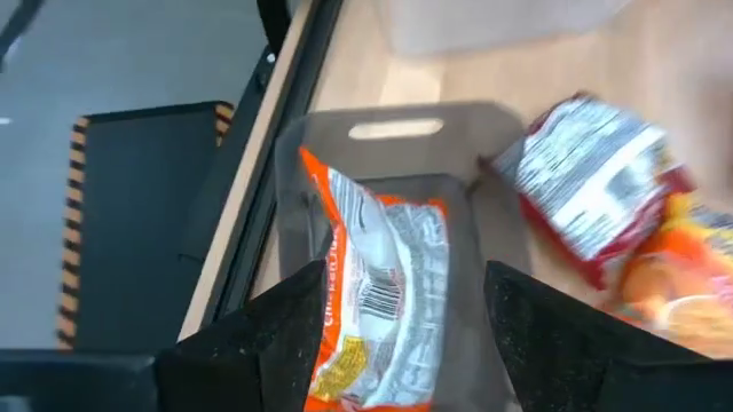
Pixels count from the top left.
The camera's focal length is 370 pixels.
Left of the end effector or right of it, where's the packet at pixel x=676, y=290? right
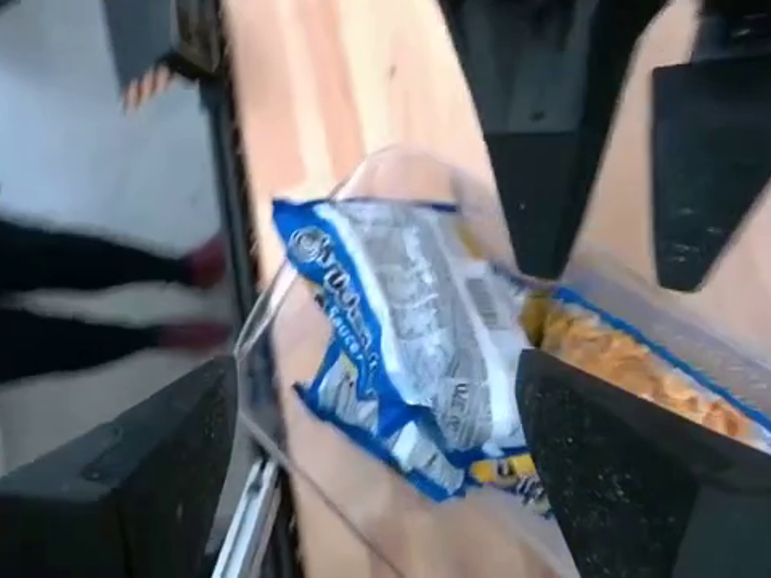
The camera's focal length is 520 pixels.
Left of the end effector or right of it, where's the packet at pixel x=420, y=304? right
